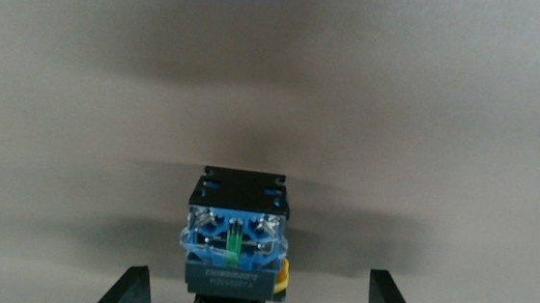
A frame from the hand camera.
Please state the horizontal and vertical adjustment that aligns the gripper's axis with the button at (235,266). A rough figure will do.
1 cm left, 2 cm up
